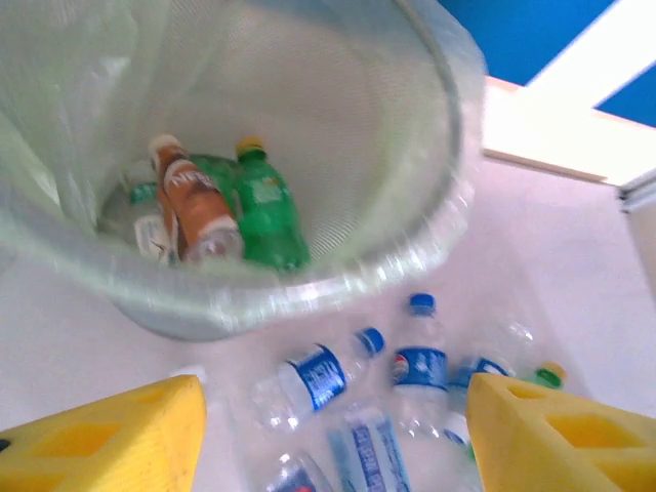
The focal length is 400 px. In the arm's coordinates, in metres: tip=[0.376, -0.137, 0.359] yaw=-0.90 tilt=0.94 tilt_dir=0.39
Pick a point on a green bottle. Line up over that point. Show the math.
Green bottle: at (268, 215)
Spot straight below the gripper: (207, 426)
Error right in the picture ≈ 0.027 m
Error up in the picture ≈ 0.182 m
Picture right, in the arm's axes = (cos(yaw), sin(yaw)) = (cos(-0.90), sin(-0.90)) = (0.622, -0.783)
Picture up, in the arm's axes = (-sin(yaw), cos(yaw)) = (0.783, 0.622)
Move = error right × picture right + error up × picture up = 0.027 × (0.622, -0.783) + 0.182 × (0.783, 0.622) = (0.159, 0.092) m
Goal = tip + move = (0.376, -0.137) + (0.159, 0.092) = (0.535, -0.045) m
Length of the move = √(0.159² + 0.092²) = 0.184 m
Lined up to begin with (within 0.02 m)? 0.184 ≥ 0.02, so no
